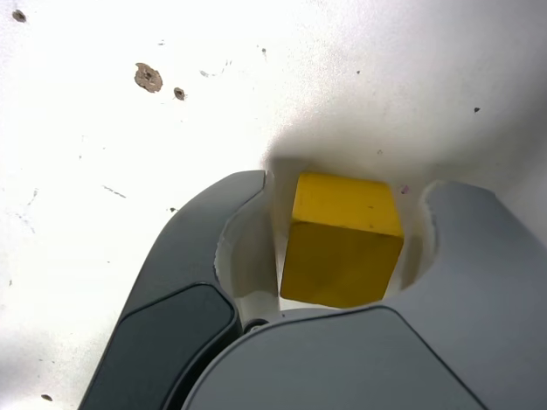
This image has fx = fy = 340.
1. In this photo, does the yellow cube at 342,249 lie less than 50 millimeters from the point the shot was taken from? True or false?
false
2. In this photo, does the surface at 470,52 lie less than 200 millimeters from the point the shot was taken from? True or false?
true
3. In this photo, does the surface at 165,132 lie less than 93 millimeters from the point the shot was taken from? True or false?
false
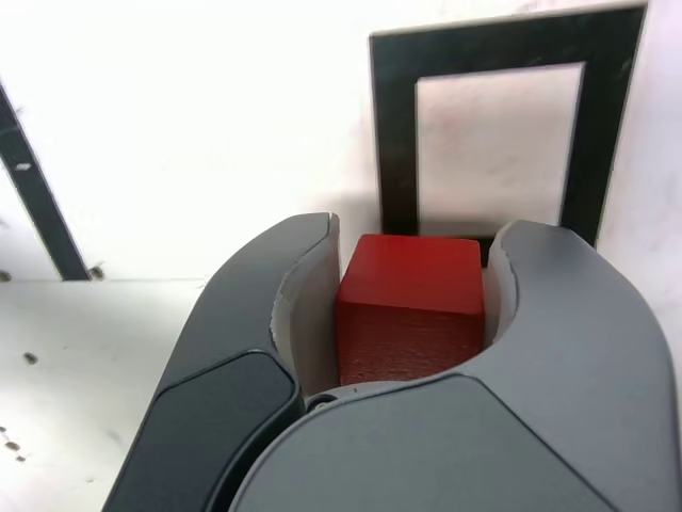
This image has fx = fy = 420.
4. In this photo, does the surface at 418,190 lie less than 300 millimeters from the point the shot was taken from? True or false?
true
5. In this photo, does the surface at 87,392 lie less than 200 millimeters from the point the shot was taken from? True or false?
false
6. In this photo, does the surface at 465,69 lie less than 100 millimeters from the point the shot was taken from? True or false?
false
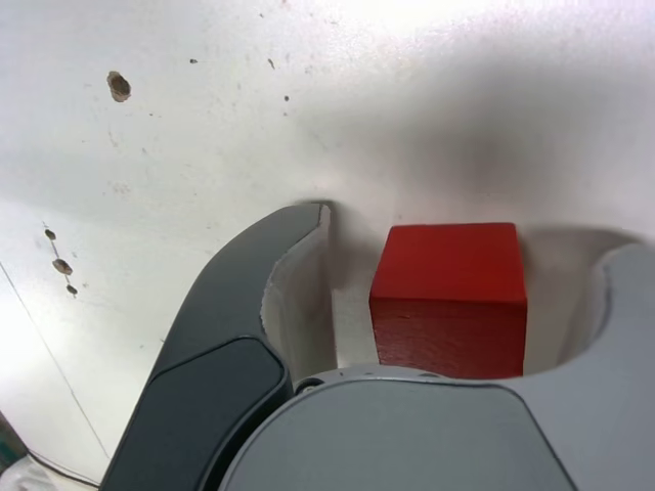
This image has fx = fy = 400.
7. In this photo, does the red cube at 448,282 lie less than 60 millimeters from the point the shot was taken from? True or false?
false
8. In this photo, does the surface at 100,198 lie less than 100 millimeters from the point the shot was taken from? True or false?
false
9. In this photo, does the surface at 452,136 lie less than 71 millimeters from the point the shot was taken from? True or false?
false
